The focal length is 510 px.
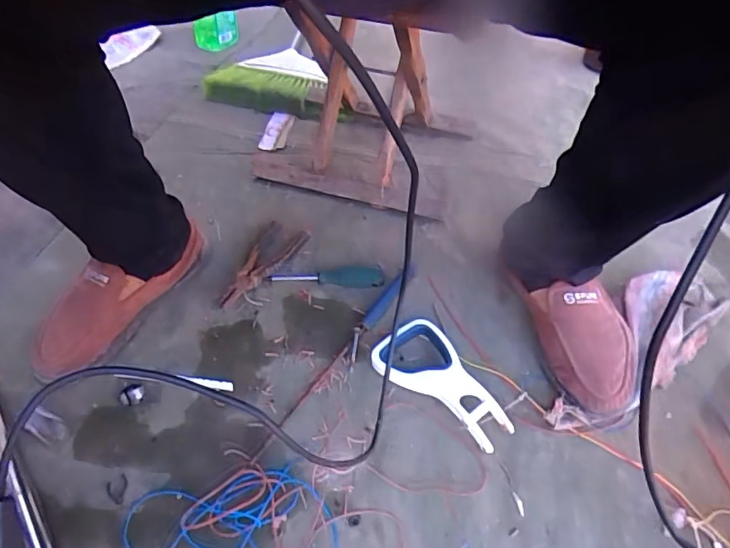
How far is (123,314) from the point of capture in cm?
57.1

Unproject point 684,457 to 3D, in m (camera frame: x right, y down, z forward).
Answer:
(0.326, 0.187, 0.531)

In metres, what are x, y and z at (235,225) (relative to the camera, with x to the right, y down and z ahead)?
(-0.192, -0.071, 0.739)

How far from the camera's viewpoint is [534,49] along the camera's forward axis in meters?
1.147

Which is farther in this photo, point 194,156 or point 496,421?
point 194,156

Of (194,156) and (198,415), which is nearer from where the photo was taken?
(198,415)

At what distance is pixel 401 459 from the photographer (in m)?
0.506

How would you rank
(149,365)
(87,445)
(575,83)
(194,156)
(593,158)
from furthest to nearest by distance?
(575,83) → (194,156) → (149,365) → (87,445) → (593,158)

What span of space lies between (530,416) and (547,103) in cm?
70.0

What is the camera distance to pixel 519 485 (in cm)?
50.1

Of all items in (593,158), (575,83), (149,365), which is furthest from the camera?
(575,83)

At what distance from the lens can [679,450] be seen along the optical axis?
0.537m

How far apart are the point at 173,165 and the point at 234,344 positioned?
392mm

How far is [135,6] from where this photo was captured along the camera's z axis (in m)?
0.377

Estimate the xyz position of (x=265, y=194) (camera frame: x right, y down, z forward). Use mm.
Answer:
(-156, -125, 787)

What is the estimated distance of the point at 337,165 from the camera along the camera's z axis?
0.870 m

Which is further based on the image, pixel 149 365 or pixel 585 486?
pixel 149 365

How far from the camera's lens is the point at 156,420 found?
0.530 metres

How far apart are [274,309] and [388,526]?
0.927 feet

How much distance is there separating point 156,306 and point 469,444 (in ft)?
1.311

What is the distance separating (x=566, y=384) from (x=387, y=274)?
0.254 m

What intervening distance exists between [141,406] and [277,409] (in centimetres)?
14.6

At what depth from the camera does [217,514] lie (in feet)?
1.495
